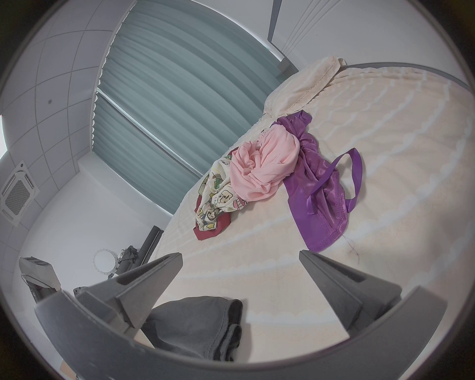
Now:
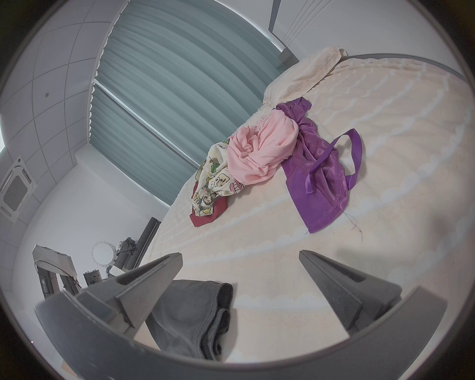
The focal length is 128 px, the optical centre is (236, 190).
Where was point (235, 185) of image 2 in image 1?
[238, 202]
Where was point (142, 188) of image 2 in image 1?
[144, 197]
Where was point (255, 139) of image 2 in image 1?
[257, 154]
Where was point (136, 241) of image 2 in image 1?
[138, 250]
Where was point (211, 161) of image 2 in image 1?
[214, 177]
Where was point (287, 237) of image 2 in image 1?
[289, 257]
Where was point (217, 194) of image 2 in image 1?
[221, 209]
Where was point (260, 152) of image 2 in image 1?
[262, 170]
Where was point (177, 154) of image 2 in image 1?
[179, 163]
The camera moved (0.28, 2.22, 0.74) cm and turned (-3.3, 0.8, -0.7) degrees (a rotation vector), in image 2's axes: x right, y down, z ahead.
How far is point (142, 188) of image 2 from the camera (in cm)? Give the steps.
Match in image 1: (144, 197)
Lens distortion: too large to triangulate
Estimated depth ~ 248.6 cm
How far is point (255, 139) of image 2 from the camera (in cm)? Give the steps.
Match in image 1: (257, 154)
Lens distortion: small
With the camera's turn undone = (257, 154) rotated by (3.3, -0.8, 0.7) degrees = (256, 146)
Shift in y = 146 - 139 = 7 px, too small to triangulate
Estimated depth ~ 33.1 cm
